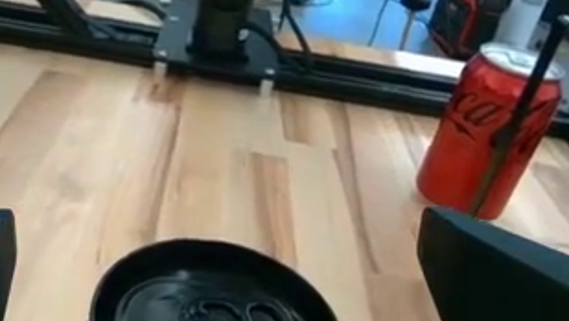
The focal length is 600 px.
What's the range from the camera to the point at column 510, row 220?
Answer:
approx. 50.5 cm
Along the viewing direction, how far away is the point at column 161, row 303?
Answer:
approx. 13.0 cm
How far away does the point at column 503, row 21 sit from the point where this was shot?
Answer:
approx. 349.5 cm
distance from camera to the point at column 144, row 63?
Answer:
approx. 59.0 cm
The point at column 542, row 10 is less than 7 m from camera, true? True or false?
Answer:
true
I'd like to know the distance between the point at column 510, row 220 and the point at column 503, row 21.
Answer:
approx. 325.5 cm
